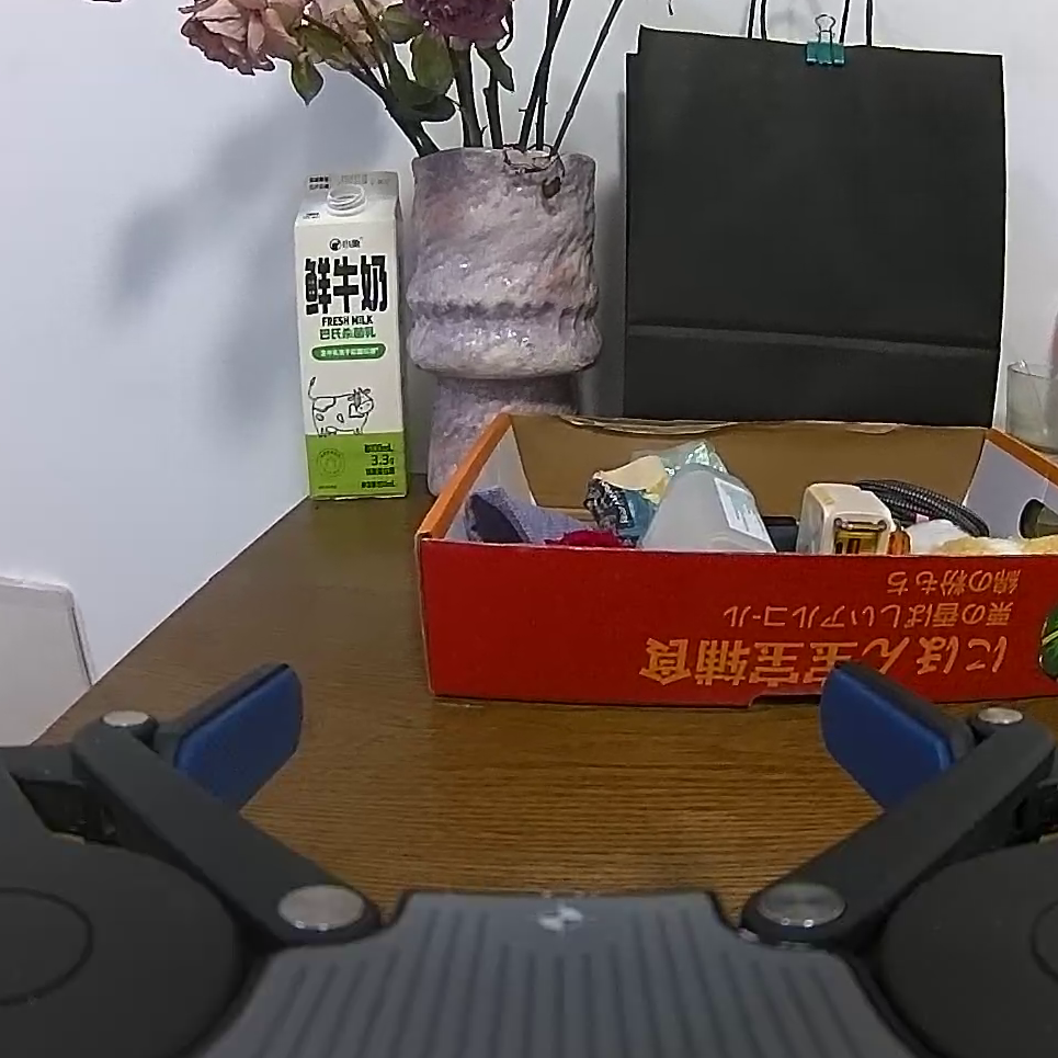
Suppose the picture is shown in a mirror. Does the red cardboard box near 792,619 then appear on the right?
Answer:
no
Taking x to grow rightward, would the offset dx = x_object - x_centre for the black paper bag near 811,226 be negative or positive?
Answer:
positive
